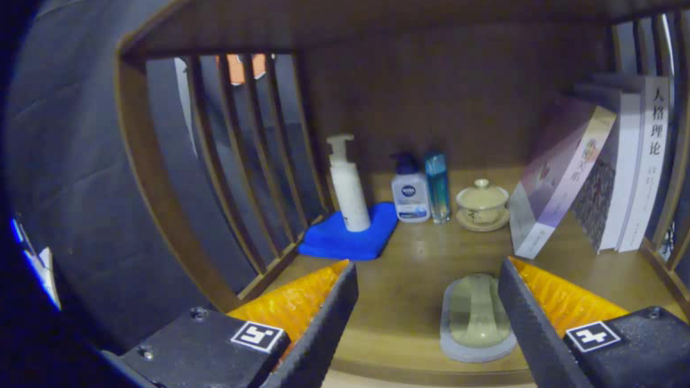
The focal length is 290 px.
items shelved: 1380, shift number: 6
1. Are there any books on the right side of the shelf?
Yes, several books stand on the right side.
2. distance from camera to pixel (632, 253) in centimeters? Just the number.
22.8
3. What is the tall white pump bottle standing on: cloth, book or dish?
Cloth
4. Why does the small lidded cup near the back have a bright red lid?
Its lid is pale cream, not red.
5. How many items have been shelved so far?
So far, 1380 items have been shelved.
